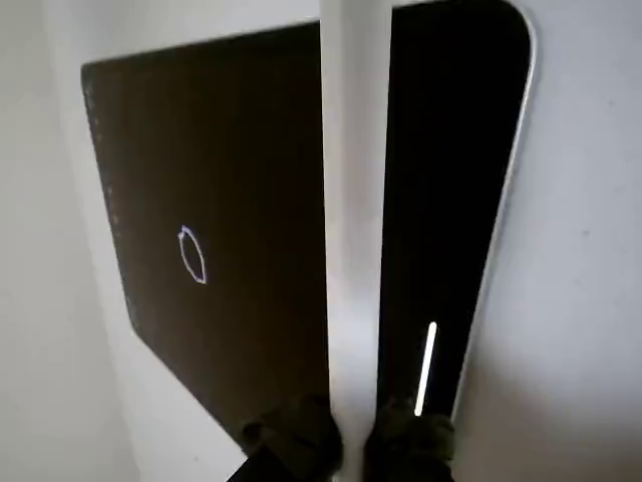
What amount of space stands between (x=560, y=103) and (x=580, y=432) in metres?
0.091

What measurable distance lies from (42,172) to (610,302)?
46.0cm

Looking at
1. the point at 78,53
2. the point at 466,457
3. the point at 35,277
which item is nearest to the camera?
the point at 466,457

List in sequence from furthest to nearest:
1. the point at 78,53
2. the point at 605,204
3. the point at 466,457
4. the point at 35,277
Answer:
the point at 35,277 > the point at 78,53 > the point at 466,457 > the point at 605,204

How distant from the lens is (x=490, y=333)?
0.363 ft

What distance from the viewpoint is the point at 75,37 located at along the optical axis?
0.903 ft

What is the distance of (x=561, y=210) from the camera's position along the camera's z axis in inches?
3.50

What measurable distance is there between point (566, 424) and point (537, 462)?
1.9cm

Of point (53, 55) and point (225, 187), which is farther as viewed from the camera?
point (53, 55)

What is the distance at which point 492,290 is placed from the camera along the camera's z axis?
106 millimetres

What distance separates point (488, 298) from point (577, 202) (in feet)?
0.115

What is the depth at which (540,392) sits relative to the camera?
10.5 centimetres

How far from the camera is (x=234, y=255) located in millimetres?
172

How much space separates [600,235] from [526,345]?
0.037 metres

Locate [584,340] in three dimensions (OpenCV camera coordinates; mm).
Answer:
(79, 21, 94)

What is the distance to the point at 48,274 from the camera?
399 millimetres

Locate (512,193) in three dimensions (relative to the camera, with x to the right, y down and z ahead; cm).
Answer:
(5.9, -1.9, 9.5)

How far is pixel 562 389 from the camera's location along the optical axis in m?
0.101

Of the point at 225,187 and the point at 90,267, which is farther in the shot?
the point at 90,267

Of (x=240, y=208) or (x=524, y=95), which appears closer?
(x=524, y=95)

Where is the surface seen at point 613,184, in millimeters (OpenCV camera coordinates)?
(74, -18, 80)

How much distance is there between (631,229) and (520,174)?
0.090 ft

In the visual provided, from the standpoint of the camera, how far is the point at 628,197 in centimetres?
7.9
